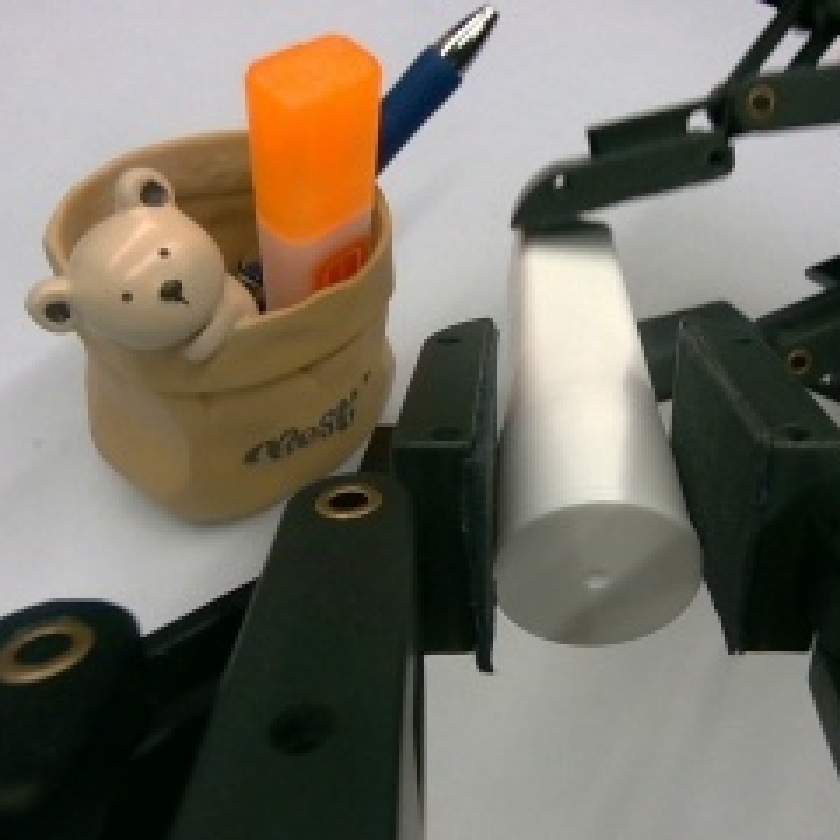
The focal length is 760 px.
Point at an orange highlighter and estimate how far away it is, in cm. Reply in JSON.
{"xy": [316, 82], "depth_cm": 14.2}
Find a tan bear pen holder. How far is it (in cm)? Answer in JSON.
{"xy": [229, 418], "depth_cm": 18.0}
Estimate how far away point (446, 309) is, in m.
0.278
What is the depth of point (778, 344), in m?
0.150
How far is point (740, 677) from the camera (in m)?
0.219
